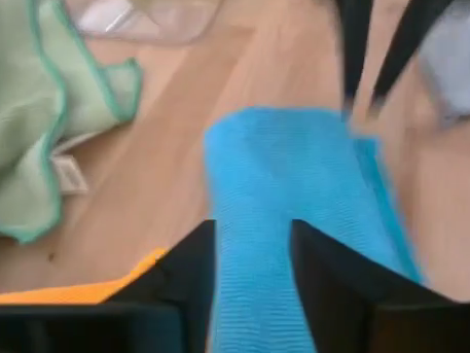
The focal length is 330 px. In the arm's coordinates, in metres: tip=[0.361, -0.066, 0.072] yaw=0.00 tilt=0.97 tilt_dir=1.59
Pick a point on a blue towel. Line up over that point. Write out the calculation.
Blue towel: pixel (293, 169)
Going straight down, the gripper lands at: (249, 287)
Gap right in the image: about 0.028 m
Gap up in the image: about 0.069 m
Image right, in the arm's axes = (cos(yaw), sin(yaw)) = (cos(0.00), sin(0.00)) = (1.000, 0.000)
Image up, in the arm's axes = (-sin(yaw), cos(yaw)) = (0.000, 1.000)
Move = gap right * image right + gap up * image up = 0.028 * (1.000, 0.000) + 0.069 * (0.000, 1.000) = (0.028, 0.069) m
New position = tip + move = (0.361, -0.066) + (0.028, 0.069) = (0.389, 0.003) m
Length of the move = sqrt(0.028^2 + 0.069^2) = 0.074 m
Already lined up (within 0.02 m)? 0.074 >= 0.02, so no
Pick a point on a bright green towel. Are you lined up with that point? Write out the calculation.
Bright green towel: pixel (13, 94)
Going straight down, the gripper lands at: (249, 287)
Gap right in the image: about -0.172 m
Gap up in the image: about 0.148 m
Image right, in the arm's axes = (cos(yaw), sin(yaw)) = (cos(0.00), sin(0.00)) = (1.000, 0.000)
Image up, in the arm's axes = (-sin(yaw), cos(yaw)) = (0.000, 1.000)
Move = gap right * image right + gap up * image up = -0.172 * (1.000, 0.000) + 0.148 * (0.000, 1.000) = (-0.172, 0.148) m
New position = tip + move = (0.361, -0.066) + (-0.172, 0.148) = (0.189, 0.082) m
Length of the move = sqrt((-0.172)^2 + 0.148^2) = 0.227 m
Lined up (within 0.02 m)? 0.227 >= 0.02, so no
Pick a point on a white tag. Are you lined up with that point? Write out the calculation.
White tag: pixel (73, 184)
Going straight down, the gripper lands at: (249, 287)
Gap right in the image: about -0.108 m
Gap up in the image: about 0.071 m
Image right, in the arm's axes = (cos(yaw), sin(yaw)) = (cos(0.00), sin(0.00)) = (1.000, 0.000)
Image up, in the arm's axes = (-sin(yaw), cos(yaw)) = (0.000, 1.000)
Move = gap right * image right + gap up * image up = -0.108 * (1.000, 0.000) + 0.071 * (0.000, 1.000) = (-0.108, 0.071) m
New position = tip + move = (0.361, -0.066) + (-0.108, 0.071) = (0.253, 0.005) m
Length of the move = sqrt((-0.108)^2 + 0.071^2) = 0.129 m
Lined up (within 0.02 m)? 0.129 >= 0.02, so no
